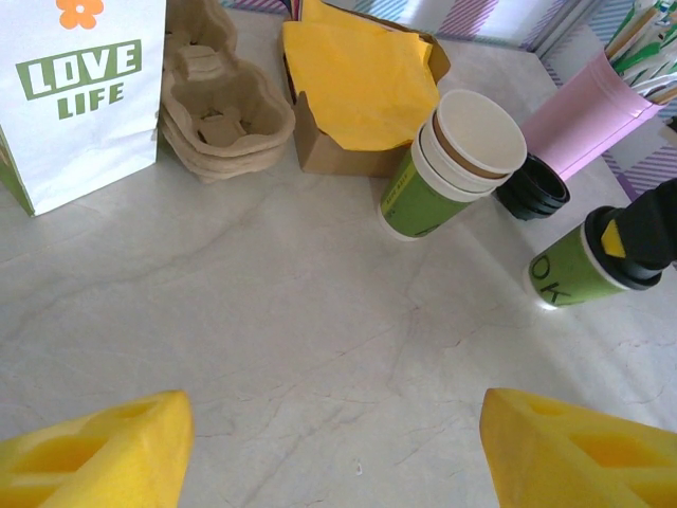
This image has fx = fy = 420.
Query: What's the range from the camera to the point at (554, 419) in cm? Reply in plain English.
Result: I'd estimate 7.3 cm.
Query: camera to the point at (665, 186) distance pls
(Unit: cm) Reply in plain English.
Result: Somewhere near 32.6 cm.
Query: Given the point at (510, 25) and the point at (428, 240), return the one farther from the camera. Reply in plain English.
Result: The point at (510, 25) is deeper.
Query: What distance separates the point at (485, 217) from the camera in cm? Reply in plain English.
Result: The camera is 51.5 cm from the point at (485, 217).
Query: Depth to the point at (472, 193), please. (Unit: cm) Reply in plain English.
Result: 35.5 cm, roughly.
